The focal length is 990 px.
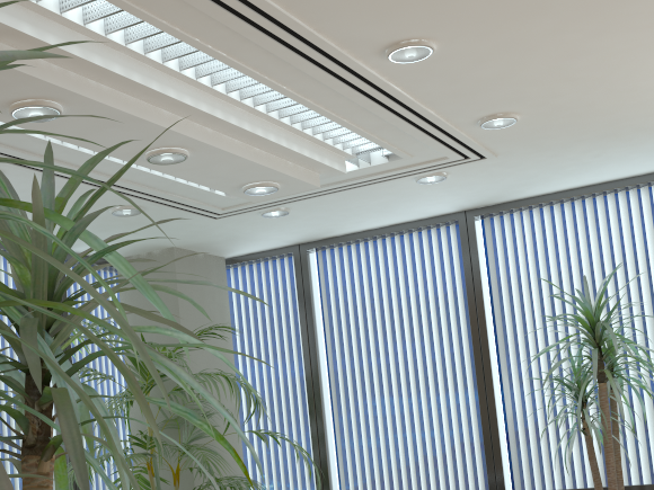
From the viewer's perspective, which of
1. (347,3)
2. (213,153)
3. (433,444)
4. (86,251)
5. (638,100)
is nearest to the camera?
(86,251)

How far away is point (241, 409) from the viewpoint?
894 centimetres

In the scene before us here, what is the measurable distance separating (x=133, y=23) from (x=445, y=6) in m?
1.26

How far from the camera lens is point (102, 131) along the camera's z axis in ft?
15.2

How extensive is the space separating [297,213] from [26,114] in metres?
3.50

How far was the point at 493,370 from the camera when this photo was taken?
309 inches

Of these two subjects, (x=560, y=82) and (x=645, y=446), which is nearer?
(x=560, y=82)

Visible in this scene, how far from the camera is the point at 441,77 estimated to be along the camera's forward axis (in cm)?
498

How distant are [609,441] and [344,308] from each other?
107 inches

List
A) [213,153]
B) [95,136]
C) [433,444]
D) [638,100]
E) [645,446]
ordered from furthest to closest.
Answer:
1. [433,444]
2. [645,446]
3. [638,100]
4. [213,153]
5. [95,136]

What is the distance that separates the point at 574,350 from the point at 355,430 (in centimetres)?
195

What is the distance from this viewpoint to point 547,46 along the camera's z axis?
4.74m

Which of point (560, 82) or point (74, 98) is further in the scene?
point (560, 82)

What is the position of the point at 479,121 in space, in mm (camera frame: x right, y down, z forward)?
(860, -691, 5747)

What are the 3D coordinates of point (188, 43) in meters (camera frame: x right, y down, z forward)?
(-0.57, -0.83, 4.22)

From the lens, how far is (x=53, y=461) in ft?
4.00

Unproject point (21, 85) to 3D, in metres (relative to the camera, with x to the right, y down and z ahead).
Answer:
(-1.21, -0.63, 3.99)

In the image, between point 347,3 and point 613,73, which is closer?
point 347,3

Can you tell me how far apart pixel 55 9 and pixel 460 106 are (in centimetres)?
238

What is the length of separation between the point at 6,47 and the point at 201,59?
3.13 feet

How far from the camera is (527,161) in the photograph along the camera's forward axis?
6759 millimetres

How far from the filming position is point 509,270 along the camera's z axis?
8.01 m

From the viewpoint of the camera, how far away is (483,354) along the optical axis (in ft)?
25.7
